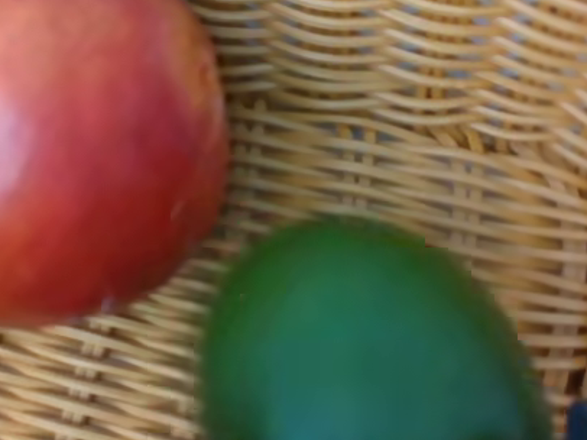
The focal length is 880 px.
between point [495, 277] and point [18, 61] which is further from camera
point [495, 277]
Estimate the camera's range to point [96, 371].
about 0.196 m
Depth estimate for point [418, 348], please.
about 0.127 m
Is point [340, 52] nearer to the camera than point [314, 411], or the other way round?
point [314, 411]
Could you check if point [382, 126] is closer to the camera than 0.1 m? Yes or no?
no
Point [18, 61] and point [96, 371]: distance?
about 0.086 m
